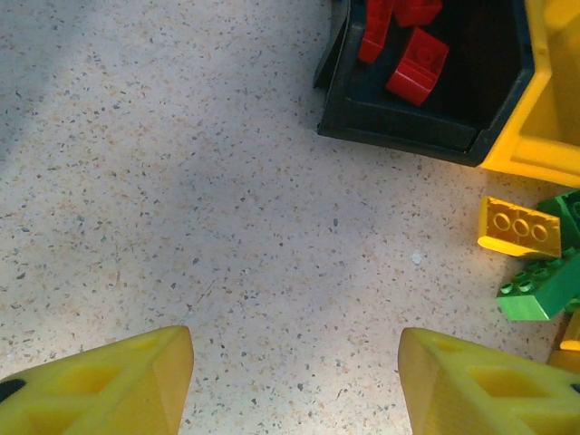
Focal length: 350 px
| the yellow brick at pixel (518, 227)_width (millimetres) | 37 |
| Distance (the green brick at pixel (535, 292), the yellow brick at pixel (518, 227)) (millimetres) | 50 |
